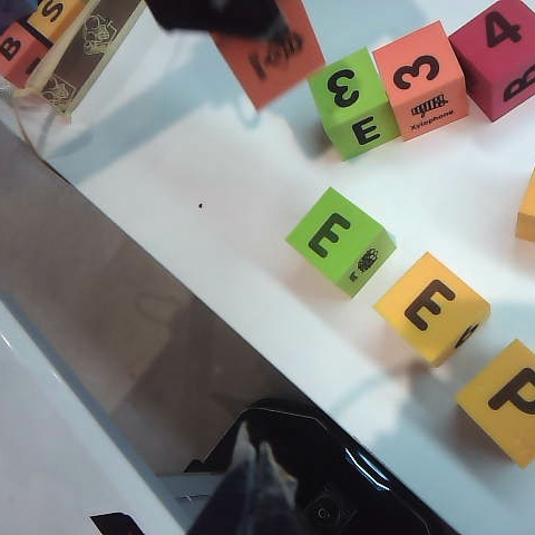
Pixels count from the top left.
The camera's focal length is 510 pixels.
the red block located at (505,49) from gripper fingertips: 32.8 centimeters
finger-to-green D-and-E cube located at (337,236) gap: 25.5 centimeters
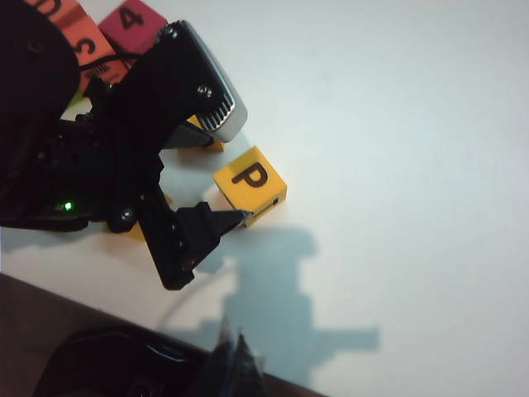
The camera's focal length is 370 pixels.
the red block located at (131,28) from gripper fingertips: 37.4 centimeters
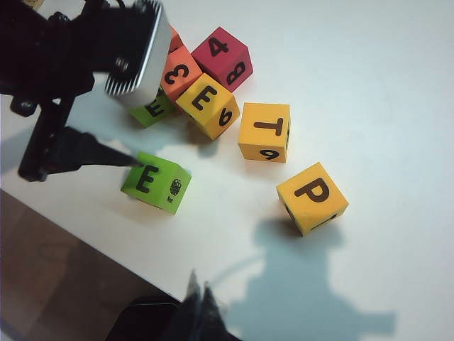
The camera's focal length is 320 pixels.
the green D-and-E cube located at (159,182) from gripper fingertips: 26.4 centimeters
